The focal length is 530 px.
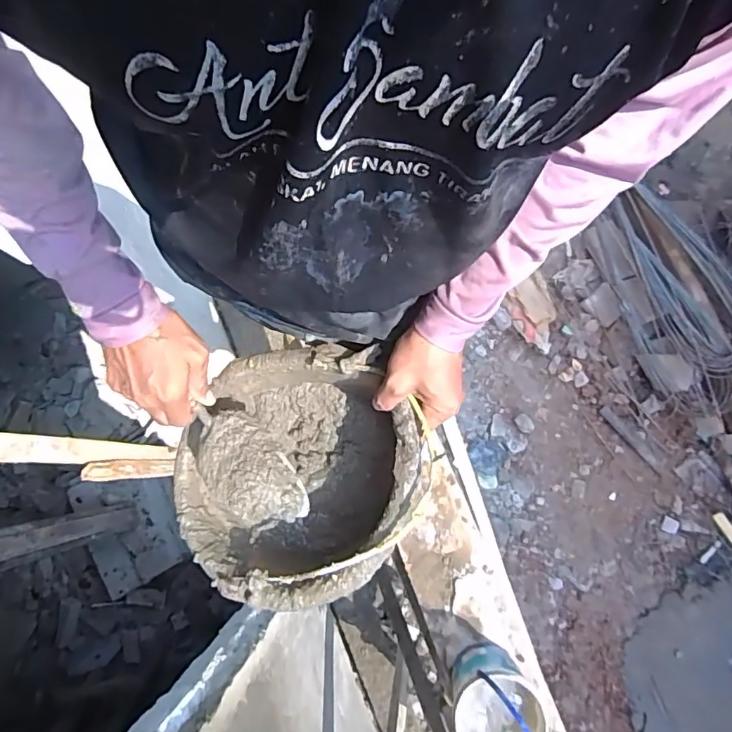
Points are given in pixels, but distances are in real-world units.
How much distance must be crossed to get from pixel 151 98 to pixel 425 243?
18.9 centimetres

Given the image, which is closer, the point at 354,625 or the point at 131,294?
the point at 131,294

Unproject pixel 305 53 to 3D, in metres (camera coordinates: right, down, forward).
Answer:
(-0.025, -0.129, 0.214)

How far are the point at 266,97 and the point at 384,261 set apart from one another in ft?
0.504

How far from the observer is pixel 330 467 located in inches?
25.59

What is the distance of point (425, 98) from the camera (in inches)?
8.89

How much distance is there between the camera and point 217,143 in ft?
0.851

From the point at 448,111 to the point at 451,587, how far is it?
1290 mm

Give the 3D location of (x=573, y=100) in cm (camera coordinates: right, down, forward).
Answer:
(8.7, -11.2, 22.4)

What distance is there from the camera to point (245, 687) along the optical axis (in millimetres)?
1218

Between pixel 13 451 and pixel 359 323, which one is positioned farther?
pixel 13 451

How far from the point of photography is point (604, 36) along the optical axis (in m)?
0.197

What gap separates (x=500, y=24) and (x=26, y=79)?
1.134 ft

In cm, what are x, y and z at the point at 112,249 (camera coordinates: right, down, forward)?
(-21.4, -9.8, 43.2)

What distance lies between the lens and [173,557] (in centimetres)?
259.2

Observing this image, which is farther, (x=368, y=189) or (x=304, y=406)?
(x=304, y=406)

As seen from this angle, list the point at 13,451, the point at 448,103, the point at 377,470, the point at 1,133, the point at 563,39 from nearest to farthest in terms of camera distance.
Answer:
the point at 563,39 → the point at 448,103 → the point at 1,133 → the point at 377,470 → the point at 13,451

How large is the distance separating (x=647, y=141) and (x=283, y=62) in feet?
0.913

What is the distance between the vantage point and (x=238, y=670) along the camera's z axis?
4.006 feet

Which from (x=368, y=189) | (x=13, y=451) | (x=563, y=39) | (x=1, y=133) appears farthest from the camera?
(x=13, y=451)

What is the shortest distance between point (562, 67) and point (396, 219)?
133 millimetres

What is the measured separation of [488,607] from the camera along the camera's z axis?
1.323 meters

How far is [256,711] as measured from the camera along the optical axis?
1.229 meters
